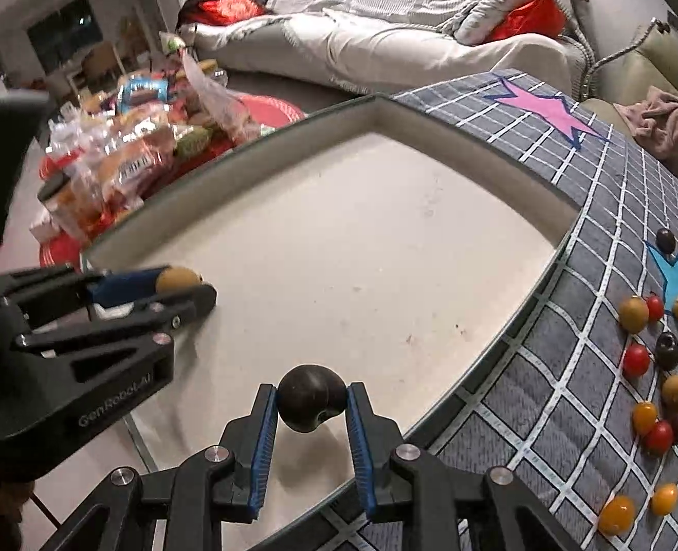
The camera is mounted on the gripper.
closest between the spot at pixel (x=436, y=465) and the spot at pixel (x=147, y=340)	the spot at pixel (x=436, y=465)
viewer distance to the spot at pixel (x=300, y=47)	1262 millimeters
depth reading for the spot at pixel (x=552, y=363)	147 millimeters
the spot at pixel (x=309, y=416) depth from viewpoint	107 millimeters
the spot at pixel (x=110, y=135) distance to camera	477 millimeters
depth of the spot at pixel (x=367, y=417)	93 millimeters
